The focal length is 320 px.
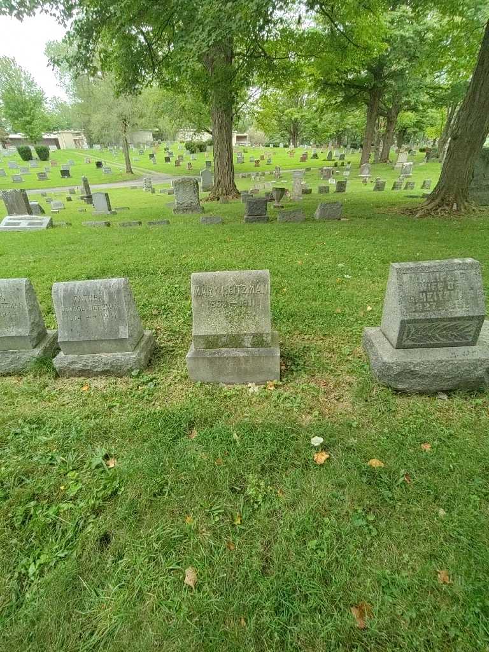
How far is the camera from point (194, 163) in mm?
38156

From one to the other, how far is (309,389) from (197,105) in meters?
27.1

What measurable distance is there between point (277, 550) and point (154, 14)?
1153cm

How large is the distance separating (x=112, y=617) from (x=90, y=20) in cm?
1234

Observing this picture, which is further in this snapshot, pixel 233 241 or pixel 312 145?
pixel 312 145

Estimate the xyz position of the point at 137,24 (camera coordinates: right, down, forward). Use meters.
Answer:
(-3.00, -8.49, 9.15)

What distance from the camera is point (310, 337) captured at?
446 cm

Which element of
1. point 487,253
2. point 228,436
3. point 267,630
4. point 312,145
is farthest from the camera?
point 312,145

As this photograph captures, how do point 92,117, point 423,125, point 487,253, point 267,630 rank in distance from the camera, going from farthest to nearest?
point 423,125 → point 92,117 → point 487,253 → point 267,630

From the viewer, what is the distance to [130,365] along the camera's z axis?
388 centimetres

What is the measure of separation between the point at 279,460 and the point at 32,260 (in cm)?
808

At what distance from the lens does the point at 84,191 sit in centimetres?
2050

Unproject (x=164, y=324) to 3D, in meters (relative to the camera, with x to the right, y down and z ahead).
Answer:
(-1.24, -0.02, 5.05)

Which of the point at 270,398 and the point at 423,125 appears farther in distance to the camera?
the point at 423,125

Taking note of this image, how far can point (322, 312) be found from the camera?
497 cm

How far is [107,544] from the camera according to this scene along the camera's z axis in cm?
224

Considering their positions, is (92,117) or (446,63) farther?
(92,117)

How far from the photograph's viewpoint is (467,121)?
9.34 m

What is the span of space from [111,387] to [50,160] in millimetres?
48121

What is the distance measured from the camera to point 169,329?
4.91m

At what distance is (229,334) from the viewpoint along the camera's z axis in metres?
3.62

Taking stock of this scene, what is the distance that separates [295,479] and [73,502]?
1725mm

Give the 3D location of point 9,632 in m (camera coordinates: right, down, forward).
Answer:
(-1.31, 1.71, 1.81)
